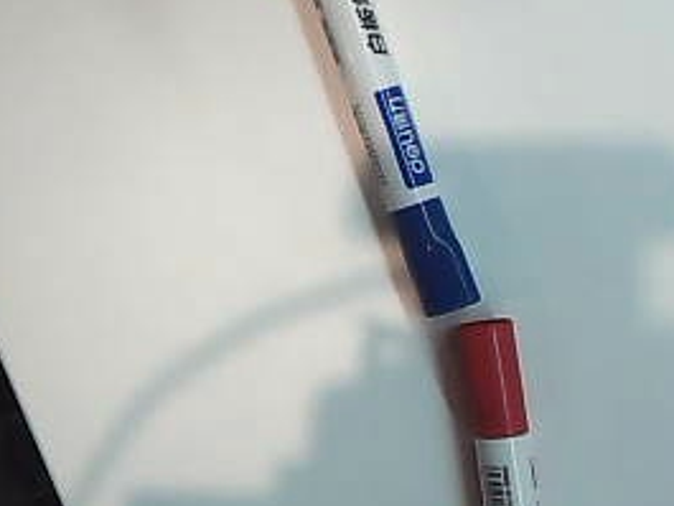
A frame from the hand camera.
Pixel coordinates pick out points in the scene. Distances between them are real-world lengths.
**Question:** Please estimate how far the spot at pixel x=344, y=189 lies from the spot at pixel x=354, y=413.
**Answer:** 65 millimeters

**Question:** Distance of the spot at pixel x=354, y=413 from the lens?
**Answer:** 339 millimeters

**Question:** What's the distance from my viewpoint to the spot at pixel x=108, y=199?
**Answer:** 339 millimeters

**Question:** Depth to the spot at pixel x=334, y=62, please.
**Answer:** 330 millimeters

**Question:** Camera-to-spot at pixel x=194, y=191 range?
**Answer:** 339 millimeters

